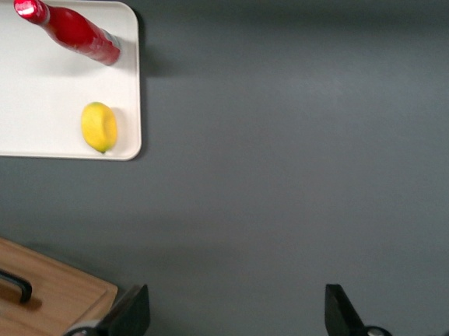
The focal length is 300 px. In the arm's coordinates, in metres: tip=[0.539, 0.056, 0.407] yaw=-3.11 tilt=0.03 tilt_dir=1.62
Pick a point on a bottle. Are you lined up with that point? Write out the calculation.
Bottle: at (64, 25)
Going straight down, the gripper lands at: (248, 180)
Gap right in the picture ≈ -0.227 m
Gap up in the picture ≈ 0.227 m
Picture right, in the arm's axes = (cos(yaw), sin(yaw)) = (cos(-3.11), sin(-3.11)) = (-1.000, -0.032)
Picture up, in the arm's axes = (-sin(yaw), cos(yaw)) = (0.032, -1.000)
Move = gap right * picture right + gap up * picture up = -0.227 * (-1.000, -0.032) + 0.227 * (0.032, -1.000) = (0.234, -0.220) m
New position = tip + move = (0.539, 0.056) + (0.234, -0.220) = (0.773, -0.164) m
Distance to move = sqrt(0.234^2 + (-0.220)^2) = 0.321 m
Lined up (within 0.02 m)? 0.321 >= 0.02, so no
